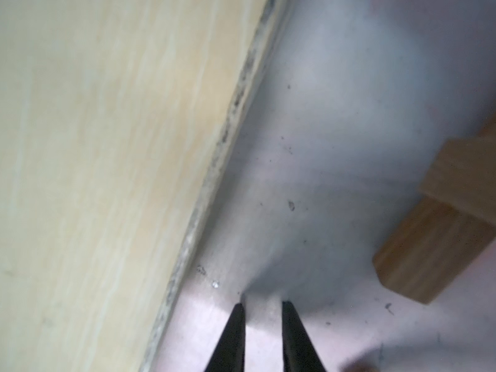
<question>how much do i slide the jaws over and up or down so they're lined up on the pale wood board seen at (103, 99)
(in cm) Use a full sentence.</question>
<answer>The in-plane displacement between the gripper axis and the pale wood board seen at (103, 99) amounts to 5.1 centimetres left and 8.3 centimetres up.</answer>
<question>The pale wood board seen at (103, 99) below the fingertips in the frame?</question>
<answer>No.</answer>
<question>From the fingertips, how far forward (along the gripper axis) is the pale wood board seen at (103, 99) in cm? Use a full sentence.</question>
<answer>In the pointing direction, the distance still to close between the jaws and the pale wood board seen at (103, 99) is 1.0 centimetres.</answer>
